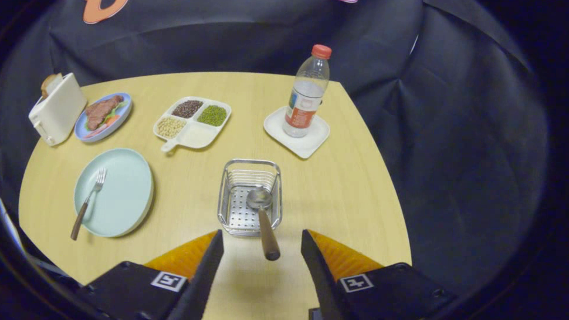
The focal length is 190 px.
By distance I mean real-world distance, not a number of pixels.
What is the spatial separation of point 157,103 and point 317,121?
450mm

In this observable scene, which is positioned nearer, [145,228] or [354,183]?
[145,228]

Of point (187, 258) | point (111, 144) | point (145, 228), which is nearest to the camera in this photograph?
point (187, 258)

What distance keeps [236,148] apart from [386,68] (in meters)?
0.782

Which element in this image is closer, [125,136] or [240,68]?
[125,136]

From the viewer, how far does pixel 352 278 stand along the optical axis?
7.1 cm

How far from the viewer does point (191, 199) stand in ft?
0.965

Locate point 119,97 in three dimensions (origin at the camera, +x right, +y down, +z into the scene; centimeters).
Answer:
(-48.5, -20.6, 36.6)

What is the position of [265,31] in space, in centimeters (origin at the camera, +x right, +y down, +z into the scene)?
(-6.0, -54.2, 53.7)

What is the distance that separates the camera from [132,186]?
0.884 feet

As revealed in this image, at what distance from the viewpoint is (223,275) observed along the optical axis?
22.5cm

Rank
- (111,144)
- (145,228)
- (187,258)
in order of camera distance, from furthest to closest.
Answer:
(111,144), (145,228), (187,258)

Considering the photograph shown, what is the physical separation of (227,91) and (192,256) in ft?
1.701

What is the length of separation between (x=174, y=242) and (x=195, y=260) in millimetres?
210

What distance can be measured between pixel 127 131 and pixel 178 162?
0.201 meters

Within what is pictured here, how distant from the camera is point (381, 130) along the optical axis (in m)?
0.881

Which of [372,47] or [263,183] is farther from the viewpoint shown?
[372,47]

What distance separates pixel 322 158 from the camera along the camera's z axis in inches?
15.86

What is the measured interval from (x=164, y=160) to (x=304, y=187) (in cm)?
28.6

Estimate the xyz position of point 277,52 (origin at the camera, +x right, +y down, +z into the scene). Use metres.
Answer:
(-0.021, -0.480, 0.626)

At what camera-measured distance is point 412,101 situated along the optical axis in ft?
2.145

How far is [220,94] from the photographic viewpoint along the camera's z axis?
1.603ft

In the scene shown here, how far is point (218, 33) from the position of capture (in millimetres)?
509
